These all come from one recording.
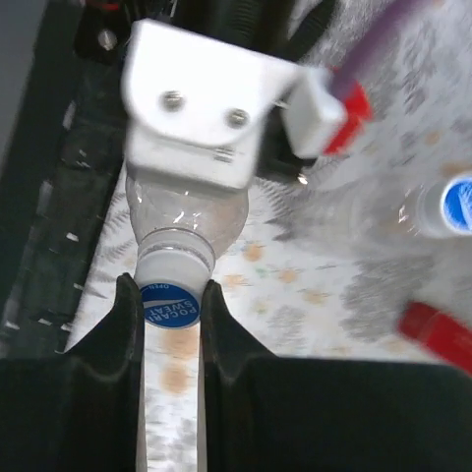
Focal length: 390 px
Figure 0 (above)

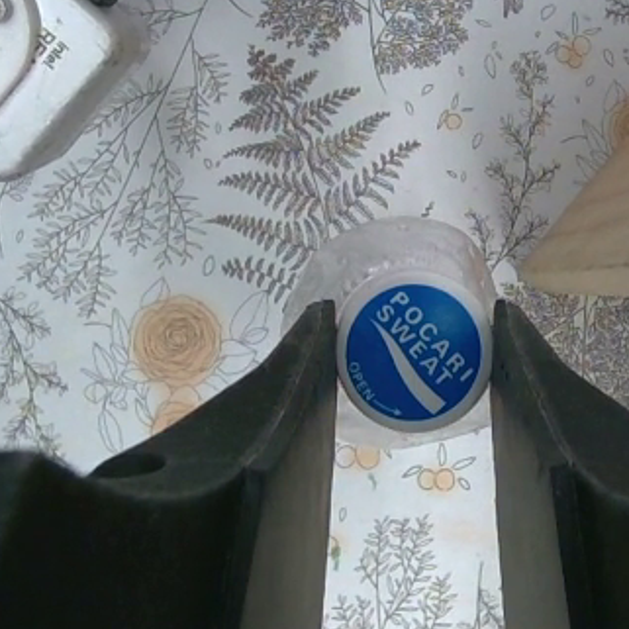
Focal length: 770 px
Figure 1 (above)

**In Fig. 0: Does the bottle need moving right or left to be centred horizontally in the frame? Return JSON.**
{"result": "left"}

